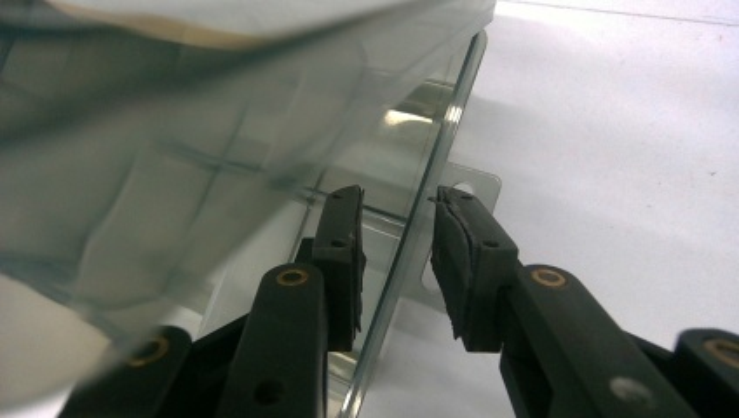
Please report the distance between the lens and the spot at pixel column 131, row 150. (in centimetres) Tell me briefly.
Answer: Maybe 18.9cm.
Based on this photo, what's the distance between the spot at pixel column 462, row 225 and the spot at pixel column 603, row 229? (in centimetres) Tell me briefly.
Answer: The distance is about 7.8cm.
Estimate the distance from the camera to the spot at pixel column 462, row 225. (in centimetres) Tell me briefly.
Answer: I'd say 8.2cm.
